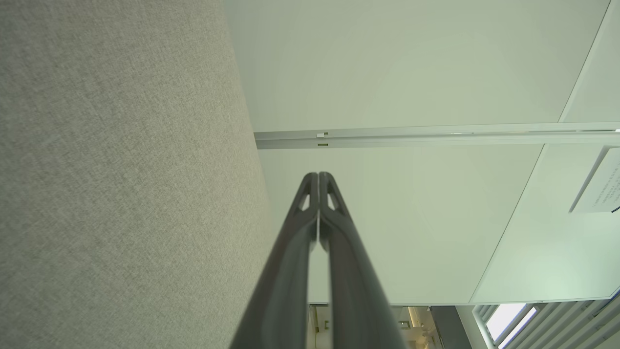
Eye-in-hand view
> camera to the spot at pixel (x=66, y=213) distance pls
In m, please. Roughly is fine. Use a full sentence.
In this image, the depth of the spot at pixel (x=66, y=213) is roughly 0.13 m.
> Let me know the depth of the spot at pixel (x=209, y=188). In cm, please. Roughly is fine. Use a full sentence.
The z-distance from the camera to the spot at pixel (x=209, y=188) is 28 cm.
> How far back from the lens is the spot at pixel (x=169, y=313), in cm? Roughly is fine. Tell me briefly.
The depth of the spot at pixel (x=169, y=313) is 21 cm.
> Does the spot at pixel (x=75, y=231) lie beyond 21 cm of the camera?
No.
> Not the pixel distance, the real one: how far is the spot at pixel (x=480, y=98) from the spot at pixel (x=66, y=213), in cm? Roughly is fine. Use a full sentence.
The straight-line distance between the spot at pixel (x=480, y=98) and the spot at pixel (x=66, y=213) is 76 cm.
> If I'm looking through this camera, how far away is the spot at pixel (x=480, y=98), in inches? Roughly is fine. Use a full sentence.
The spot at pixel (x=480, y=98) is at a depth of 23 in.
